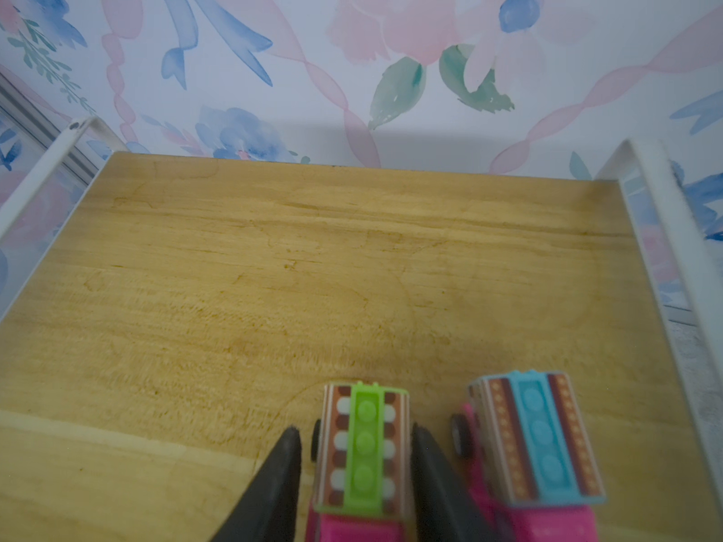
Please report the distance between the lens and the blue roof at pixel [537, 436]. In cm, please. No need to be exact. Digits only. 8
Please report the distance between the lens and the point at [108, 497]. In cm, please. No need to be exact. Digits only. 11
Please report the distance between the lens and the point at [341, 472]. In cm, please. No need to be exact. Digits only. 8
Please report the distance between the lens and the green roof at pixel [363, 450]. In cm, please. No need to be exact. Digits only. 8
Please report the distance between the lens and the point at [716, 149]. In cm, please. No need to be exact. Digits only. 29
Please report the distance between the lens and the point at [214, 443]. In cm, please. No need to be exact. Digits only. 11
